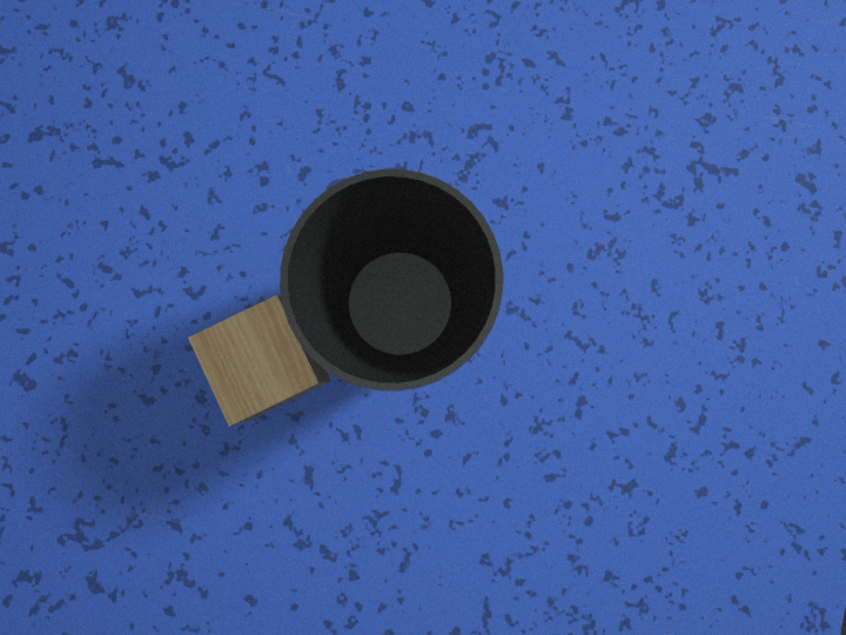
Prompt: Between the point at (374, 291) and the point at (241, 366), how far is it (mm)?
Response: 82

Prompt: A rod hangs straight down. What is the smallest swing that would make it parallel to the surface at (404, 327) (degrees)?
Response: 90

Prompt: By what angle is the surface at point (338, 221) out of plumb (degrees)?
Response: 7

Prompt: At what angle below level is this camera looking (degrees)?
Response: 86

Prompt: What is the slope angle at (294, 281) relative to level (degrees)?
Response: 82

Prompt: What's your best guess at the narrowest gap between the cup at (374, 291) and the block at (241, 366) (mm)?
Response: 15

